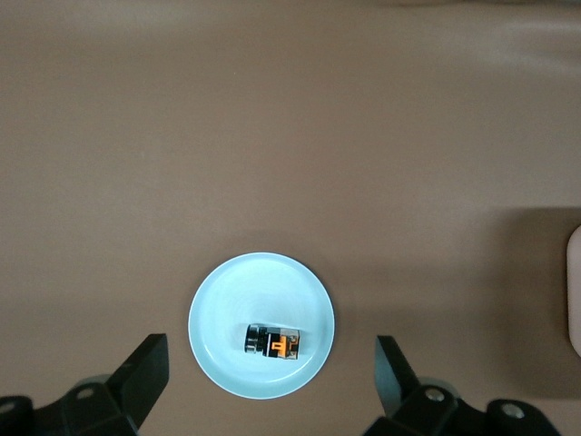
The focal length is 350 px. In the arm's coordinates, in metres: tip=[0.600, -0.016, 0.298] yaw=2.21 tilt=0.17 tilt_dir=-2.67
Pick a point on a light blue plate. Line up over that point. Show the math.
Light blue plate: pixel (257, 288)
Going straight down, the gripper lands at: (280, 287)
Offset right in the image ≈ -0.029 m
Offset up in the image ≈ -0.001 m
Image right, in the arm's axes = (cos(yaw), sin(yaw)) = (cos(2.21), sin(2.21)) = (-0.597, 0.803)
Image up, in the arm's axes = (-sin(yaw), cos(yaw)) = (-0.803, -0.597)
Move = offset right × image right + offset up × image up = -0.029 × (-0.597, 0.803) + (-0.001) × (-0.803, -0.597) = (0.018, -0.023) m
Target = tip + move = (0.600, -0.016) + (0.018, -0.023) = (0.618, -0.039) m
Length of the move = √(0.018² + (-0.023)²) = 0.029 m
Lined up already (within 0.02 m)? 0.029 ≥ 0.02, so no
